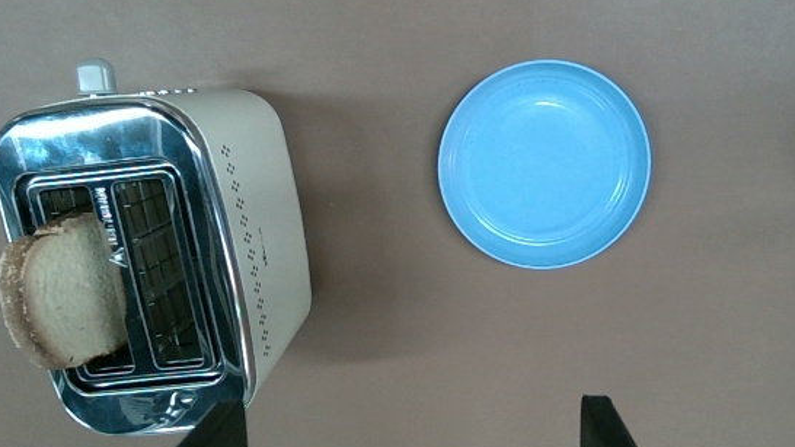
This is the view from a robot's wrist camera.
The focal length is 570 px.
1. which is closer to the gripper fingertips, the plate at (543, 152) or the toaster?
the toaster
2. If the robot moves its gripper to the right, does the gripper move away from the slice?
yes
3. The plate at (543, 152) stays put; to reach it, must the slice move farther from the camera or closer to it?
farther
